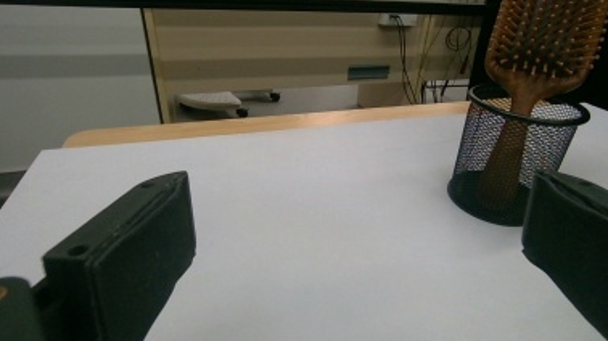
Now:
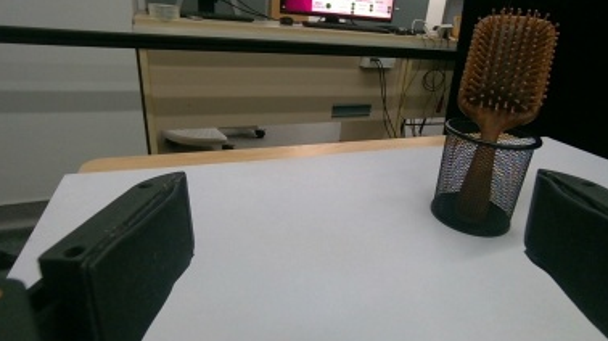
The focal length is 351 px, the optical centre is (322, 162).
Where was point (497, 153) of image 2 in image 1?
[532, 129]
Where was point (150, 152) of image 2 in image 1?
[161, 118]
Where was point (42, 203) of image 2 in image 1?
hidden
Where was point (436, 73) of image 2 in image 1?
[461, 30]
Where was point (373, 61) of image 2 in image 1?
[393, 18]
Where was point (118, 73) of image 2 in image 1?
[122, 35]
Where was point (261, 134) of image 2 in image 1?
[276, 97]
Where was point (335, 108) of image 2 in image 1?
[351, 70]
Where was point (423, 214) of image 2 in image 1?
[439, 197]
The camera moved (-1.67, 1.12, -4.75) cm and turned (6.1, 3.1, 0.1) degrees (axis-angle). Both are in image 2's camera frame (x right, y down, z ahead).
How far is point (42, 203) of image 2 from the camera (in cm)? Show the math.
Match in image 1: hidden, so can't triangulate
Depth ≈ 127.1 cm
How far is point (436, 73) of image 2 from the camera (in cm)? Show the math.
Match in image 1: (461, 30)
Lens distortion: small
Corrected for the turn = (461, 30) rotated by (-6.1, -3.1, -0.1) degrees = (435, 73)
Disparity in x = 435 - 436 = -1 px, too small to triangulate
Depth ≈ 176.0 cm
